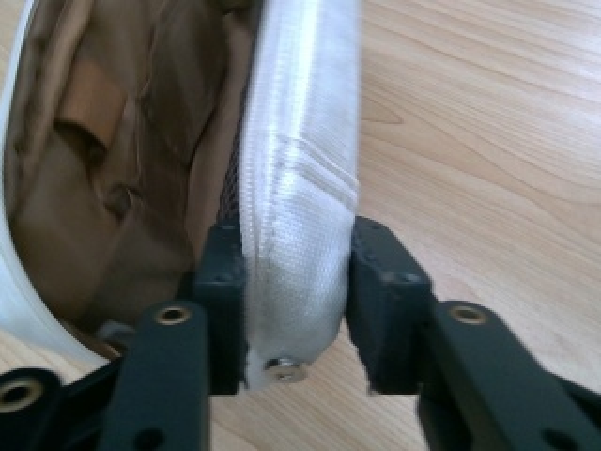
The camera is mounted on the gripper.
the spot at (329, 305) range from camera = 9.1 centimeters
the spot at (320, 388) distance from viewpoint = 16.3 centimeters
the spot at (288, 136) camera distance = 9.3 centimeters
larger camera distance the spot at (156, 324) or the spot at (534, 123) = the spot at (534, 123)
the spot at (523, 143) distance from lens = 19.7 centimeters
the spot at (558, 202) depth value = 18.4 centimeters
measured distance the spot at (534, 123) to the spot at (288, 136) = 15.7 centimeters
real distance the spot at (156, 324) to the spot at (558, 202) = 17.9 centimeters
